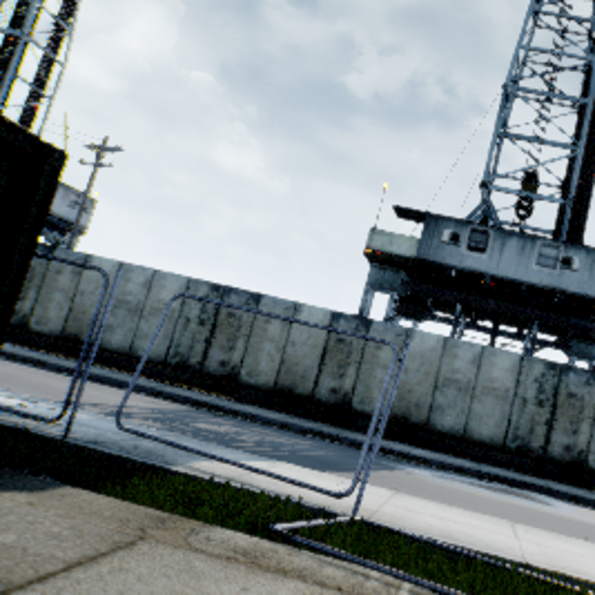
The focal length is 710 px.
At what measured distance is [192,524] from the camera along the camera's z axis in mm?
6709

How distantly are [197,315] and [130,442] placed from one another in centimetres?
1360

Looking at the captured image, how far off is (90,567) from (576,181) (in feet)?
91.1

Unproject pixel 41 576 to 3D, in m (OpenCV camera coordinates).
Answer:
(-1.47, 1.67, 4.76)

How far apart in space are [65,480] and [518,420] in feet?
51.9

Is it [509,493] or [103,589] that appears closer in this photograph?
[103,589]

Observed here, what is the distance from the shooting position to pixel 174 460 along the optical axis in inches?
389

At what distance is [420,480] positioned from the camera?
1516 cm

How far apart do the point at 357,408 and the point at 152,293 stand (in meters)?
7.77

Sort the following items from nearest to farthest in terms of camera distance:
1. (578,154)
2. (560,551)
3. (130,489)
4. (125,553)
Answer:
(125,553) → (130,489) → (560,551) → (578,154)

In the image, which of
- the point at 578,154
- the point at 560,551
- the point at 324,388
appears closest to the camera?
the point at 560,551

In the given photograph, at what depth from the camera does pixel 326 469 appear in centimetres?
1373

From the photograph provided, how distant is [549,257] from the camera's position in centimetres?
2490

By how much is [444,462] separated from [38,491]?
13.4 metres

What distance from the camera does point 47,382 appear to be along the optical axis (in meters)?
18.2

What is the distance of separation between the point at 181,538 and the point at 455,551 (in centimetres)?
321

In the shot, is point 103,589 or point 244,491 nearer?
point 103,589

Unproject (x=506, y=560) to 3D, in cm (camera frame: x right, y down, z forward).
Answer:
(243, 301, 802)

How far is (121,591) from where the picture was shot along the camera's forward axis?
15.5ft

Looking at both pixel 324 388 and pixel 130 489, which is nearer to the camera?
pixel 130 489

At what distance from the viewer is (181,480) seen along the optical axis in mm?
8687

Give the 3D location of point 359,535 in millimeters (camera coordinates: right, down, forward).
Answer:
(674, 2359, 7205)

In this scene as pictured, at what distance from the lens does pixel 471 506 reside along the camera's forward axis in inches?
508
